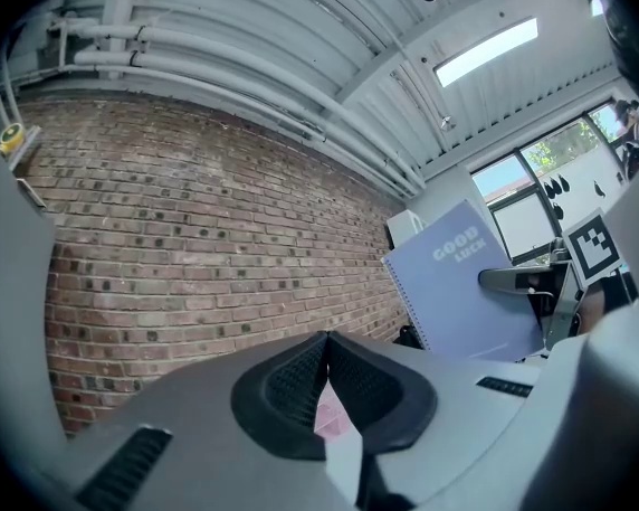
Give a pixel on the notebook, and its distance along the optical axis in centimetres.
column 466, row 286, 21 centimeters
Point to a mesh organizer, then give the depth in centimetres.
not found
